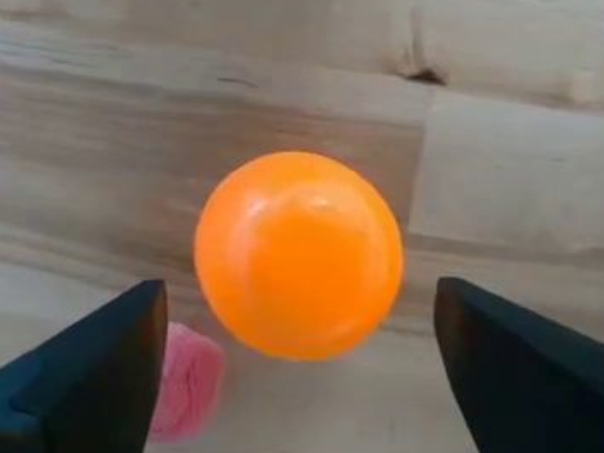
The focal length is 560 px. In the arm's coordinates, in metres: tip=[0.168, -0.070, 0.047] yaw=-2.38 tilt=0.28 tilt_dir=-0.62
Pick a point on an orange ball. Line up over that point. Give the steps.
Orange ball: at (300, 262)
Where the gripper would land: (305, 284)
Offset right in the picture ≈ -0.001 m
Offset up in the picture ≈ 0.005 m
Picture right, in the arm's axes = (cos(yaw), sin(yaw)) = (cos(-2.38), sin(-2.38)) = (-0.724, -0.690)
Picture up, in the arm's axes = (-sin(yaw), cos(yaw)) = (0.690, -0.724)
Move = offset right · picture right + offset up · picture up = -0.001 · (-0.724, -0.690) + 0.005 · (0.690, -0.724) = (0.004, -0.003) m
Goal = tip + move = (0.168, -0.070) + (0.004, -0.003) = (0.172, -0.073) m
Length of the move = √(0.004² + (-0.003)²) = 0.005 m
Already lined up (within 0.02 m)? 0.005 < 0.02, so yes
